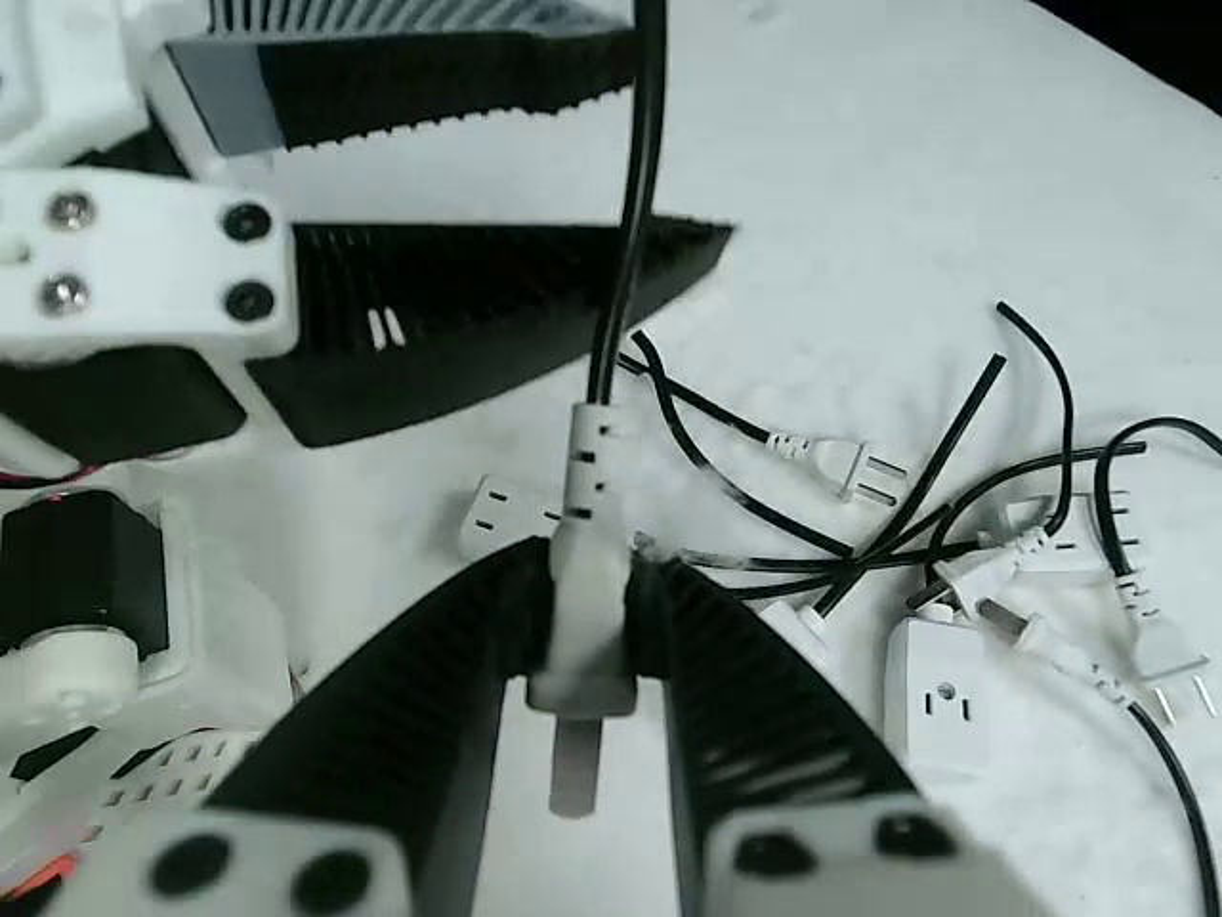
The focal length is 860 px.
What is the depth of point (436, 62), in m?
0.130
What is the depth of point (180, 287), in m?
0.095
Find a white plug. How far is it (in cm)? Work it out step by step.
Location: (936, 707)
Edge pixels: (884, 695), (983, 690)
Size in the image = sqrt((983 - 884)**2 + (695 - 690)**2) = 99 px
Physical size ~ 3.1 cm
Distance from the camera = focal length * physical size / size in the image = 860 * 3.1 / 99 = 26.9 cm
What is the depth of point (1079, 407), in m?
0.348
